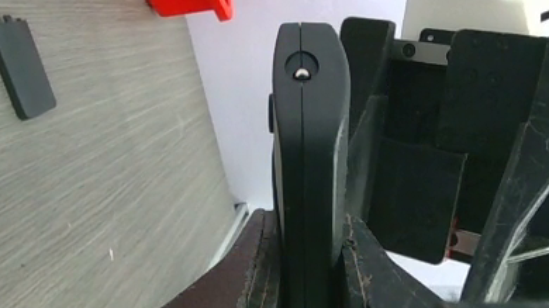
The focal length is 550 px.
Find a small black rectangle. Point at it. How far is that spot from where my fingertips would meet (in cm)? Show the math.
Where the fingertips would meet: pixel (309, 225), depth ≈ 14.9 cm
Small black rectangle: pixel (9, 38), depth ≈ 31.8 cm
Forward = object depth - fingertip depth = 31.8 - 14.9 = 16.9 cm
Right of the fingertips ≈ -17.9 cm
Down from the fingertips ≈ -8.7 cm
Straight-line distance = √(forward² + right² + down²) = √(16.9² + (-17.9)² + (-8.7)²) = 26.1 cm
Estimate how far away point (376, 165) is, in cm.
24.0
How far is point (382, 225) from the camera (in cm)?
24.4
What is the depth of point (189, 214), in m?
0.577
